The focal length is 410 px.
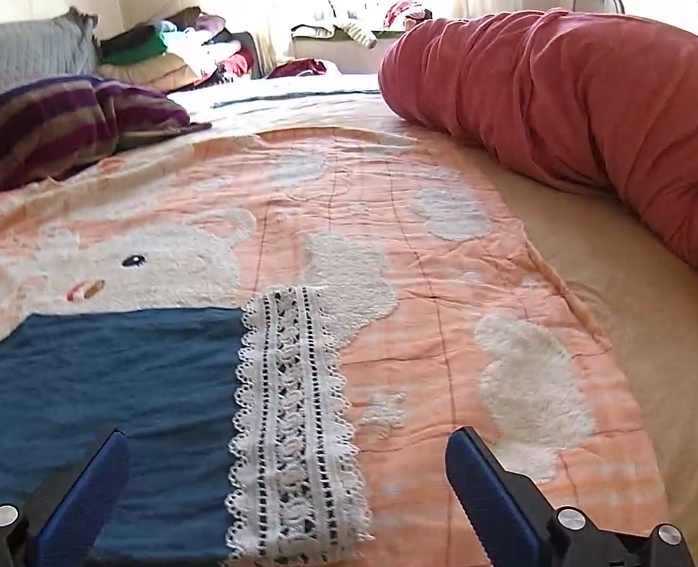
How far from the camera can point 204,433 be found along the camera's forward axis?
0.706 feet

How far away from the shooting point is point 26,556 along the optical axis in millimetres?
43

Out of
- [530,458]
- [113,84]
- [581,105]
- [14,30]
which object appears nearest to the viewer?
[530,458]

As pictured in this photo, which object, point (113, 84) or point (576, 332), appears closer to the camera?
point (576, 332)

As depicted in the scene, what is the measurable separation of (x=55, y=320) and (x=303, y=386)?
25.0cm

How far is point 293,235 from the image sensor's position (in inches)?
17.89

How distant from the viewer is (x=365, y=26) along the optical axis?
254.9 centimetres

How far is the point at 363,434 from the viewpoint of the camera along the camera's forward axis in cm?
22.4

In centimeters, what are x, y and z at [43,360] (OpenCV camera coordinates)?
(-25.1, 6.0, 26.2)

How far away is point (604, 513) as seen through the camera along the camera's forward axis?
0.17m

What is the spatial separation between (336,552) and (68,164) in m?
0.90

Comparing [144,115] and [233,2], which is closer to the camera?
[144,115]

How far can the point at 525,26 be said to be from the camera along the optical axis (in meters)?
0.53

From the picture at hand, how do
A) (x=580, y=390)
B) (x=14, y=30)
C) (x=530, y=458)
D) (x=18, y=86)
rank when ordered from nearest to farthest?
(x=530, y=458), (x=580, y=390), (x=18, y=86), (x=14, y=30)

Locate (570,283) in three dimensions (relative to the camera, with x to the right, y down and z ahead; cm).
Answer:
(21.5, -0.5, 35.2)

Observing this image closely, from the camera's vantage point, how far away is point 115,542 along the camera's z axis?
0.501 ft

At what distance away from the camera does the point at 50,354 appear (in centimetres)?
26.8

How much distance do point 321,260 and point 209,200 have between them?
0.25 metres

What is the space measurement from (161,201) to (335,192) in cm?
26.4

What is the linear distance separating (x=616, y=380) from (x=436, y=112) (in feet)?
2.08

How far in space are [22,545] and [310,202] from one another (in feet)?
1.67

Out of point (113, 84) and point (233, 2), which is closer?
point (113, 84)

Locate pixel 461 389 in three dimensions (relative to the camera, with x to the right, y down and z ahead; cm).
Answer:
(7.3, 6.6, 24.7)
